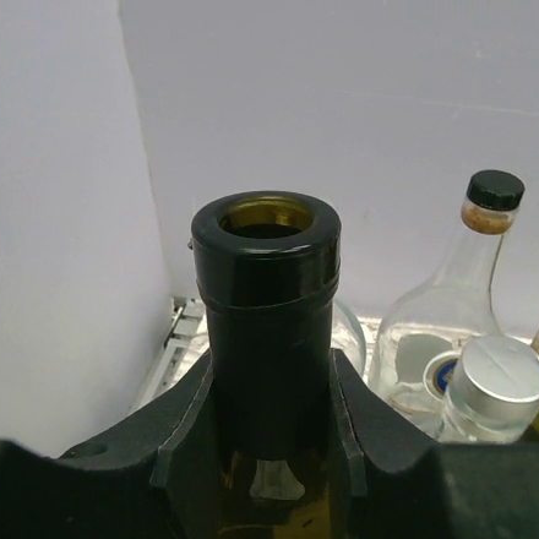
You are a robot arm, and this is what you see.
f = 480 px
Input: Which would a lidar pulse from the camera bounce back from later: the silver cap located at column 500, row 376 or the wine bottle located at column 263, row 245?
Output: the silver cap
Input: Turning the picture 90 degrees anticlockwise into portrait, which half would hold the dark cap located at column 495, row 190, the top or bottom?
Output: top
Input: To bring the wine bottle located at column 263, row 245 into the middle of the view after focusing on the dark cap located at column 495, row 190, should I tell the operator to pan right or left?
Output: left
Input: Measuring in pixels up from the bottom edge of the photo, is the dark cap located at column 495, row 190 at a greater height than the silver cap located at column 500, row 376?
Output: yes
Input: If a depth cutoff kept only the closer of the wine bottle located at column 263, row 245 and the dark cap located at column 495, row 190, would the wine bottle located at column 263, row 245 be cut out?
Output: no
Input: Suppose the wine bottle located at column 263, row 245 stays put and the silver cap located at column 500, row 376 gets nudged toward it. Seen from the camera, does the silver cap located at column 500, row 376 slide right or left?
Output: left
